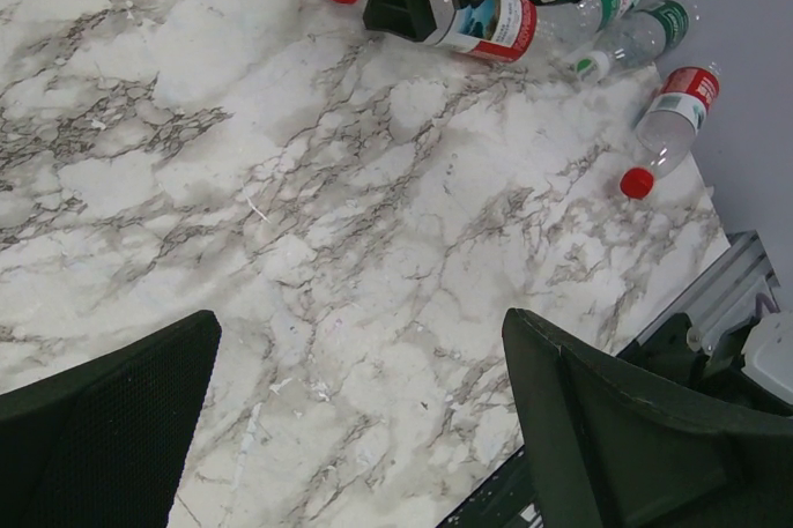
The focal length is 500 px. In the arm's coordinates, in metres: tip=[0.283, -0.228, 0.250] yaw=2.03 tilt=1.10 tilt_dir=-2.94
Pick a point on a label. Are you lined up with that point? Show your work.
Label: at (493, 25)
Spot straight below the gripper: (220, 331)
Offset right in the image ≈ 0.212 m
Offset up in the image ≈ 0.272 m
Image right, in the arm's axes = (cos(yaw), sin(yaw)) = (cos(2.03), sin(2.03)) = (-0.443, 0.896)
Image up, in the arm's axes = (-sin(yaw), cos(yaw)) = (-0.896, -0.443)
Move = offset right * image right + offset up * image up = 0.212 * (-0.443, 0.896) + 0.272 * (-0.896, -0.443) = (-0.338, 0.069) m
Goal = tip + move = (0.283, -0.228) + (-0.338, 0.069) = (-0.055, -0.159) m
Distance to move = sqrt((-0.338)^2 + 0.069^2) = 0.345 m
Lined up (within 0.02 m)? 0.345 >= 0.02, so no
